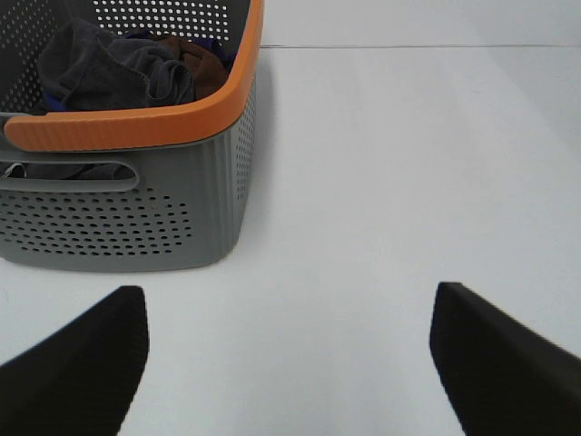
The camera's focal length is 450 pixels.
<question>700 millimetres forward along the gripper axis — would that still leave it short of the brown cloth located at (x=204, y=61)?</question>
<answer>no</answer>
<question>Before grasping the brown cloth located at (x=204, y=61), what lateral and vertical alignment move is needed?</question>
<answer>left 88 millimetres / up 37 millimetres</answer>
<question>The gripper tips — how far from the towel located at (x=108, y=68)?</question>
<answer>402 millimetres</answer>
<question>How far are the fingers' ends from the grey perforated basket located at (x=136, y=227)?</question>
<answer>272 millimetres</answer>
